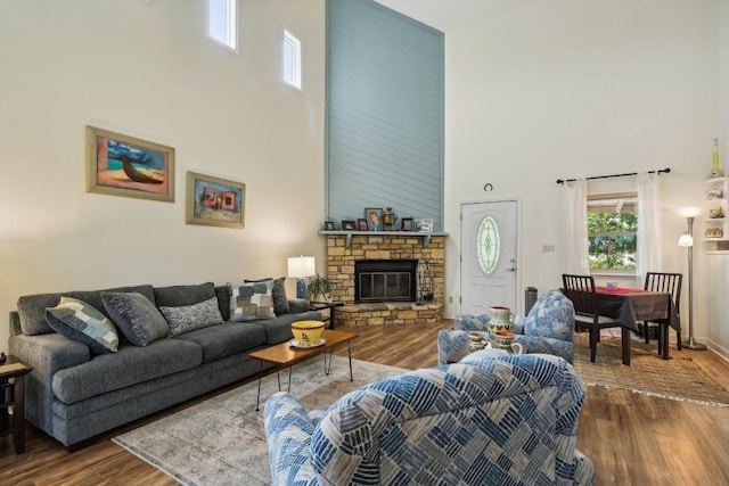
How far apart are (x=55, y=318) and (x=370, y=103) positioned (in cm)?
544

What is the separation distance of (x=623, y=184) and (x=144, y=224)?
5965 millimetres

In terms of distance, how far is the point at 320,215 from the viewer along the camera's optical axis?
6098 millimetres

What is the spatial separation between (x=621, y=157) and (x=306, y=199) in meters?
4.53

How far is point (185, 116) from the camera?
401 cm

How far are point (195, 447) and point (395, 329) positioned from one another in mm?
3720

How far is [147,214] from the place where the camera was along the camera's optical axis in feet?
12.0

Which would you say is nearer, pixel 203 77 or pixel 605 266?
pixel 203 77

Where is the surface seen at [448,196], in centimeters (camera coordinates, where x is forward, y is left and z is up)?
(660, -148, 83)

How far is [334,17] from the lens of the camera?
6312 millimetres

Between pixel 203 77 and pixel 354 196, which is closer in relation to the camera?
pixel 203 77

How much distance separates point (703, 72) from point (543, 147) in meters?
1.98

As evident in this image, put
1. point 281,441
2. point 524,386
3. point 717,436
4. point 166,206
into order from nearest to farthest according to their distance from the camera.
1. point 524,386
2. point 281,441
3. point 717,436
4. point 166,206

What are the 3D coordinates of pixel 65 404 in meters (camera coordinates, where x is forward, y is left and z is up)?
(2.21, 1.77, -0.96)

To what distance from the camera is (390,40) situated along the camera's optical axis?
6.55 meters

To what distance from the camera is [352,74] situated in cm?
643

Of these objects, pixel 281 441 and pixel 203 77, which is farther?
pixel 203 77

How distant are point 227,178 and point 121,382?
2.68 metres

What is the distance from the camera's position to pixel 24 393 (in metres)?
2.23

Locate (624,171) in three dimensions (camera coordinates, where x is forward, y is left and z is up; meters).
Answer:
(5.15, -3.59, 0.99)

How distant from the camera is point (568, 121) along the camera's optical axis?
5547 mm

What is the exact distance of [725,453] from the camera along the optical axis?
2.25 meters

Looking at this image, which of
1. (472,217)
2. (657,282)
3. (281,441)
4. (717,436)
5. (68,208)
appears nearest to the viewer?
(281,441)
